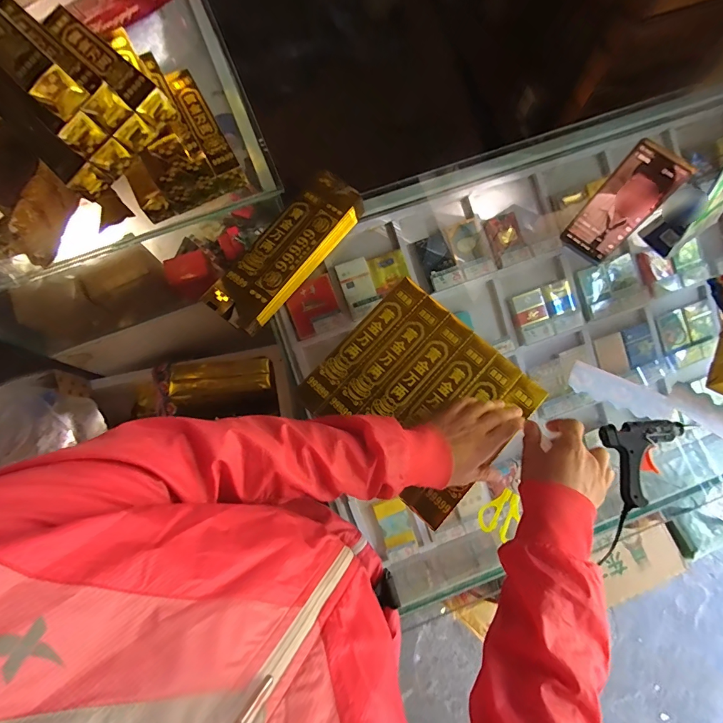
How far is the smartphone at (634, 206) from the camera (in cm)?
53.7
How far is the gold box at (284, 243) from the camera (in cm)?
59.6
